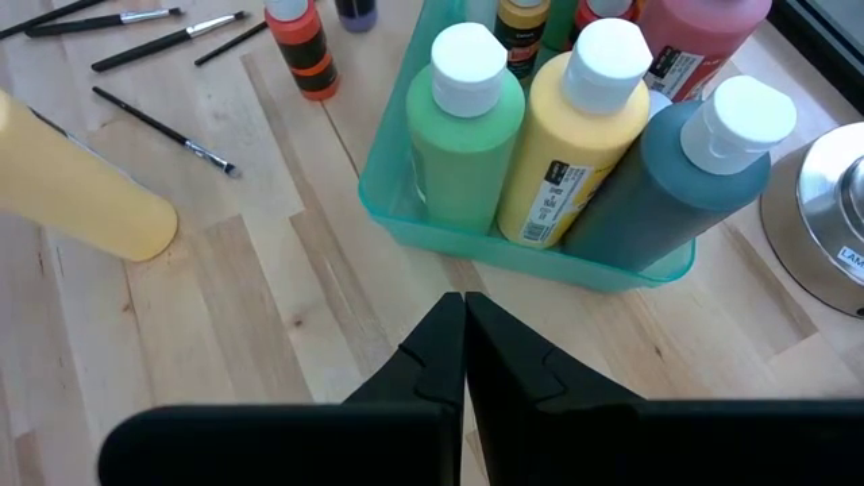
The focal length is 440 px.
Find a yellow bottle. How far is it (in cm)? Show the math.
Position in the image: (581, 128)
Endpoints: (529, 100), (614, 164)
Apparent size = sqrt((614 - 529)^2 + (164 - 100)^2) = 106 px
True size: about 4.5 cm
Distance = focal length * true size / apparent size = 440 * 4.5 / 106 = 18.7 cm
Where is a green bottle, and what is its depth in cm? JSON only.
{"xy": [465, 128], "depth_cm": 17.0}
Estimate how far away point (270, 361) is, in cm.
28.1
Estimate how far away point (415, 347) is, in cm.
7.4
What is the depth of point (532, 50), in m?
0.300
